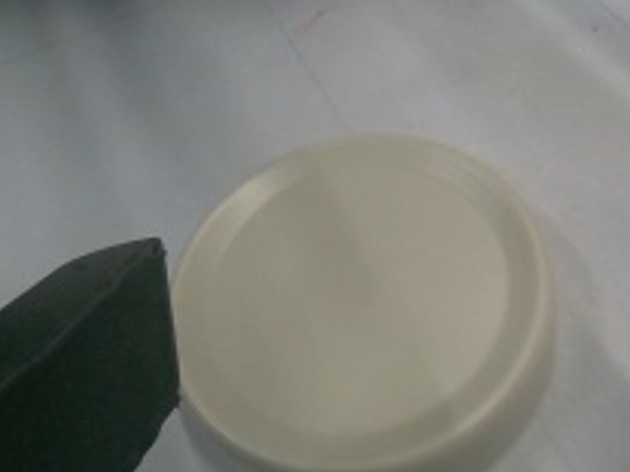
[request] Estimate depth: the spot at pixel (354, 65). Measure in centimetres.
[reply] approx. 20.5 cm
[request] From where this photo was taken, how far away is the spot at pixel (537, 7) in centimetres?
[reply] approx. 20.3 cm
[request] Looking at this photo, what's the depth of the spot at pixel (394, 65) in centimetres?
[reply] approx. 20.2 cm
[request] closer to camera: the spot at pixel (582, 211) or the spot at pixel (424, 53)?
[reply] the spot at pixel (582, 211)
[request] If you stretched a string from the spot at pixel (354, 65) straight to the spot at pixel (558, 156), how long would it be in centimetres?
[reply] approx. 7.1 cm
